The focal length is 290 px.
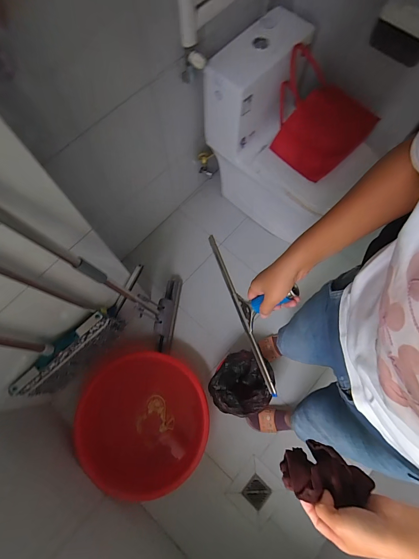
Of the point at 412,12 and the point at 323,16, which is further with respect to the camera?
the point at 323,16

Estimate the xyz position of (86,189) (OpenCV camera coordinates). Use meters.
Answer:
(-0.539, -0.395, 1.256)

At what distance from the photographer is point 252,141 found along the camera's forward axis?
4.170 ft

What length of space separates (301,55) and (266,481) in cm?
173.2

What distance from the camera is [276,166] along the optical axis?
119.1 centimetres

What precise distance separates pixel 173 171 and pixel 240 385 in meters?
1.087

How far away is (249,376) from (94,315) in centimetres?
64.9

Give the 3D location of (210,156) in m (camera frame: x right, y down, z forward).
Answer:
(0.006, -0.628, 1.463)

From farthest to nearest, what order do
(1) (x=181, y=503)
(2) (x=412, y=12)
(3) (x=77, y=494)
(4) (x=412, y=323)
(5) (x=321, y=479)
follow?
(1) (x=181, y=503) > (3) (x=77, y=494) > (2) (x=412, y=12) > (5) (x=321, y=479) > (4) (x=412, y=323)

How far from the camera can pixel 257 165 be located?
1.211m

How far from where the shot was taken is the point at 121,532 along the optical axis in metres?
1.083

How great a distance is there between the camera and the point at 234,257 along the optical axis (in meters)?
1.590

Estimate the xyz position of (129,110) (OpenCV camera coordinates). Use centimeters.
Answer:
(-30.2, -63.7, 108.2)

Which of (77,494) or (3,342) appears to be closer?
(3,342)

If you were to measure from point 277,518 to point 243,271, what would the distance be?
3.655ft

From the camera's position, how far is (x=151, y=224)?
1590 mm

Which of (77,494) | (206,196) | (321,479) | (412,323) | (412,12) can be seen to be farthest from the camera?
(206,196)

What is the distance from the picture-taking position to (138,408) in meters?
1.311

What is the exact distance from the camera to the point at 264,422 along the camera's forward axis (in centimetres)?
127.7

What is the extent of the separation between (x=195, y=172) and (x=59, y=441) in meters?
1.418

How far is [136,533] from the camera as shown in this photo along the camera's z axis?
1.114m

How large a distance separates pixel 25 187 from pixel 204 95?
0.936 meters

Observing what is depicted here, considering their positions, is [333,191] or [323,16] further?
[323,16]
